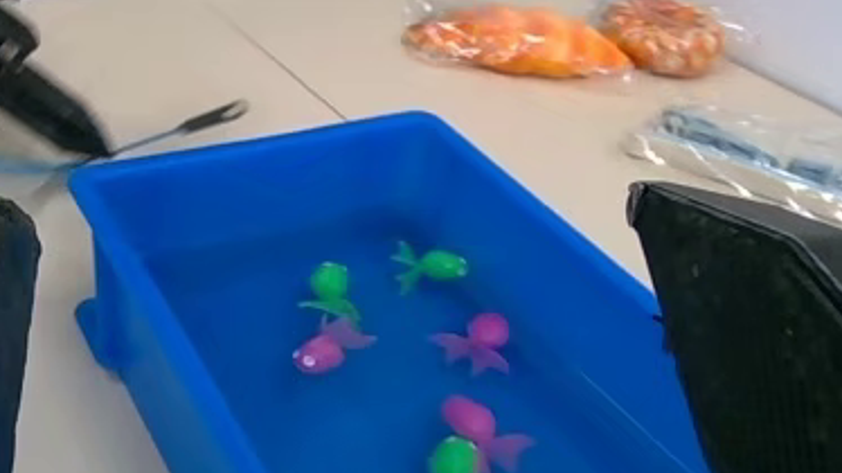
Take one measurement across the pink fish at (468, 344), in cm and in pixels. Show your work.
Physical size ~ 2.9 cm
Edges: (440, 344), (503, 344)
Size in pixels = 503 - 440 = 63 px
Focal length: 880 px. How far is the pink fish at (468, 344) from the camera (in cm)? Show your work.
Depth = focal length * physical size / size in pixels = 880 * 2.9 / 63 = 40.5 cm
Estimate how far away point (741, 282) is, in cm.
7.9
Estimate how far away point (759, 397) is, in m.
0.08
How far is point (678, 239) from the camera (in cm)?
9.2
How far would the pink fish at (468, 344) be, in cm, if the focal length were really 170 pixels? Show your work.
Depth = focal length * physical size / size in pixels = 170 * 2.9 / 63 = 7.8 cm
